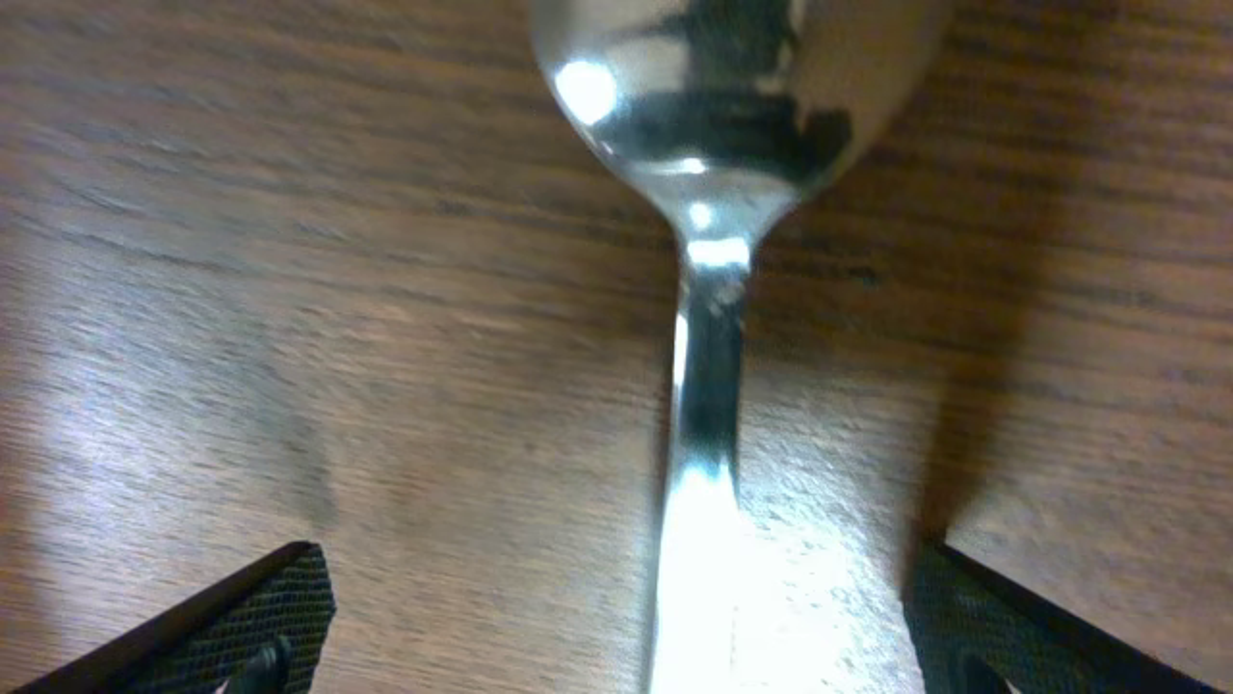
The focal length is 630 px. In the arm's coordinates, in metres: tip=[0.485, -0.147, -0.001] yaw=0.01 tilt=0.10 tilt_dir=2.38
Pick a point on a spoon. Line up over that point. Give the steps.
Spoon: pixel (729, 97)
Spot straight below the gripper: (612, 548)
Gap right in the picture ≈ 0.014 m
Gap up in the picture ≈ 0.067 m
Picture right, in the arm's axes = (cos(yaw), sin(yaw)) = (cos(0.01), sin(0.01)) = (1.000, 0.010)
Picture up, in the arm's axes = (-sin(yaw), cos(yaw)) = (-0.010, 1.000)
Move = gap right × picture right + gap up × picture up = 0.014 × (1.000, 0.010) + 0.067 × (-0.010, 1.000) = (0.013, 0.067) m
Target = tip + move = (0.485, -0.147) + (0.013, 0.067) = (0.498, -0.080) m
Distance to move = √(0.013² + 0.067²) = 0.068 m
Lined up to begin with (within 0.02 m)? 0.068 ≥ 0.02, so no
